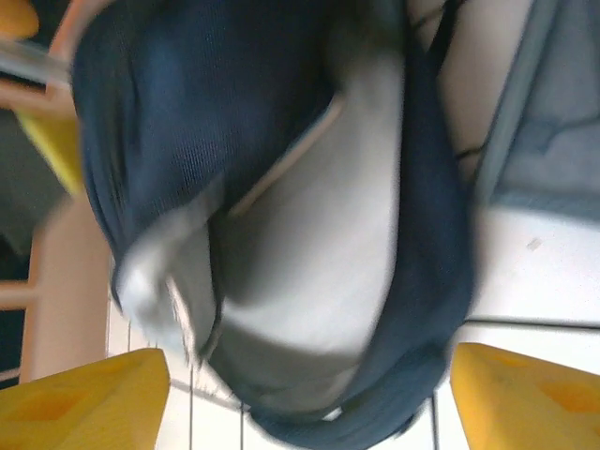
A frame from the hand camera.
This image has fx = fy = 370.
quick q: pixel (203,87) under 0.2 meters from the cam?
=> yes
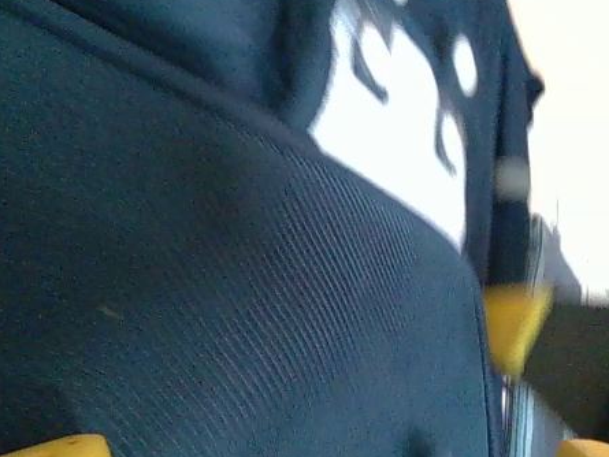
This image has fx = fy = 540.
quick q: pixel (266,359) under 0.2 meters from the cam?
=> yes
